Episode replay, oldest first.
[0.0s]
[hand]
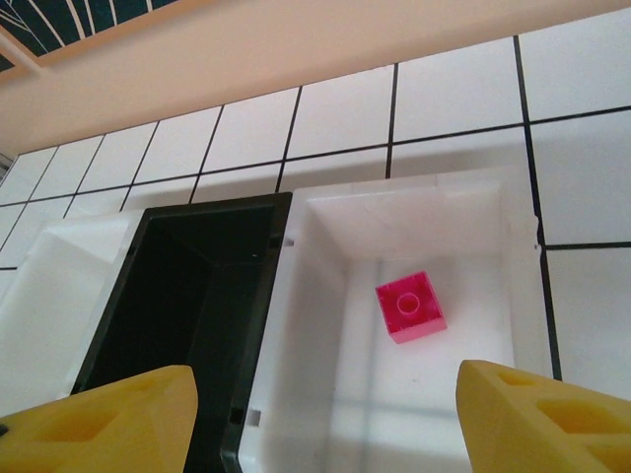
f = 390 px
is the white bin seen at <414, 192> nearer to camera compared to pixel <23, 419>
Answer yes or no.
No.
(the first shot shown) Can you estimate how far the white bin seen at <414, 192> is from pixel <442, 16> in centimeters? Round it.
22 cm.
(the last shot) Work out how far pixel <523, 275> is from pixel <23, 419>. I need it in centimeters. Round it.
16 cm.
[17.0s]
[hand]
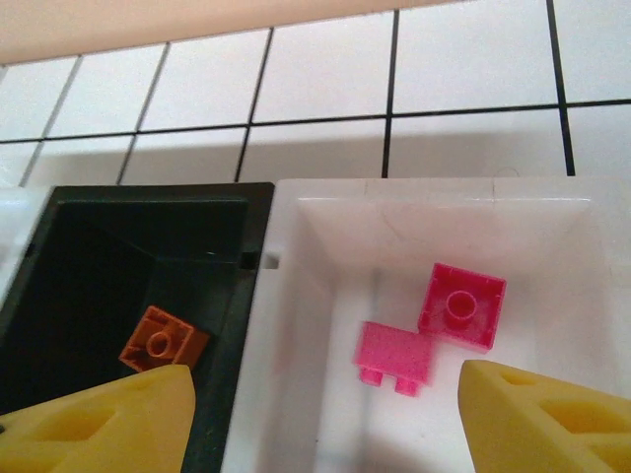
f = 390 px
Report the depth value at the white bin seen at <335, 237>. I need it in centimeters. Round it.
17 cm.
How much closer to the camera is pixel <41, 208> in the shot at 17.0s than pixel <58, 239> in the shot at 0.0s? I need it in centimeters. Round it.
14 cm.
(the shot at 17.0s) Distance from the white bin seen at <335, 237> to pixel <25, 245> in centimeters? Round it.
15 cm.
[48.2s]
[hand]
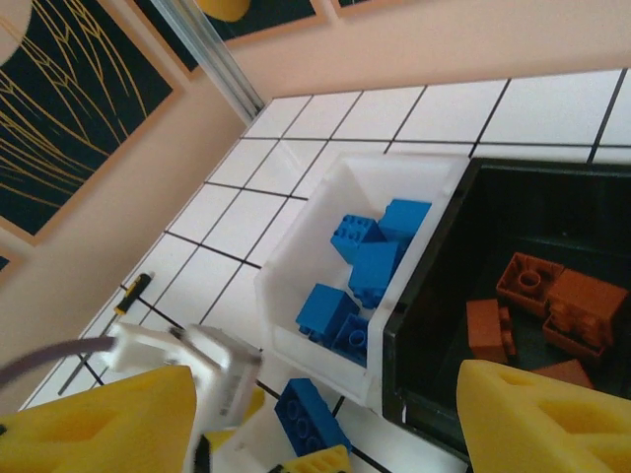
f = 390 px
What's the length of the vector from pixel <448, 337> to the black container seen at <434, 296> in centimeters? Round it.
5 cm.
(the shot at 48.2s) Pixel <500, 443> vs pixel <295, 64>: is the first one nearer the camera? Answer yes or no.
Yes.
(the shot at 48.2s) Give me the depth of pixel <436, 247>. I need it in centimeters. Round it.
24 cm.
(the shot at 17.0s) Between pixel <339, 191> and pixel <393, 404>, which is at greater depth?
Pixel <393, 404>.
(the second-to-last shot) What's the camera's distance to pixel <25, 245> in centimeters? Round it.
18 cm.
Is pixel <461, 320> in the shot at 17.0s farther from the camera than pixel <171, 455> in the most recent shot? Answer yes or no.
Yes.
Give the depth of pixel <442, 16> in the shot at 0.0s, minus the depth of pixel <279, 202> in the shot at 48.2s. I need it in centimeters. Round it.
-17 cm.
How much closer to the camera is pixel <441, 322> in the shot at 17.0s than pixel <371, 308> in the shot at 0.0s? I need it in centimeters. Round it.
8 cm.
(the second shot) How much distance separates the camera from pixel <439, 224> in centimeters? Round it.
15 cm.
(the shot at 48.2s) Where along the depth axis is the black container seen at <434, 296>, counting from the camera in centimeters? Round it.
25 cm.
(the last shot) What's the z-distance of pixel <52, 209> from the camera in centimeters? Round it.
54 cm.
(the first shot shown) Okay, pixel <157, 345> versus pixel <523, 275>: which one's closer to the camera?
Pixel <523, 275>.
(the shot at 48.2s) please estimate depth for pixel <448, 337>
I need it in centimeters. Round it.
27 cm.
